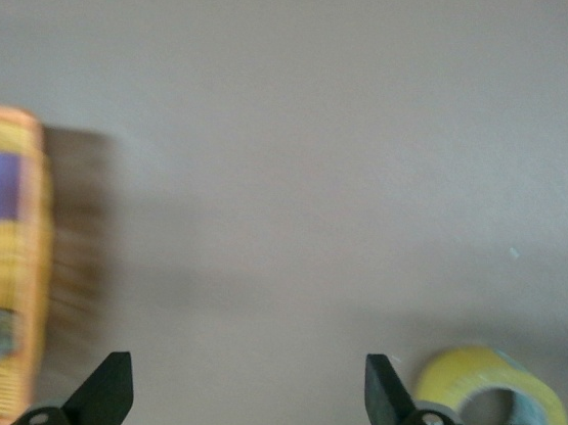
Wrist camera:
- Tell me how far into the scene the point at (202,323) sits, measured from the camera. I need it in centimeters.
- I'd say 38.0 cm.
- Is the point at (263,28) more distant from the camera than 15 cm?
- yes
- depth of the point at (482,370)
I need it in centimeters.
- About 32.6 cm from the camera.
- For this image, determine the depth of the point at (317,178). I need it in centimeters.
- Around 36.8 cm.
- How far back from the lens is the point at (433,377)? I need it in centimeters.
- Close to 35.3 cm.
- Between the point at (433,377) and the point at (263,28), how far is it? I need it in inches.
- approx 13.9 in
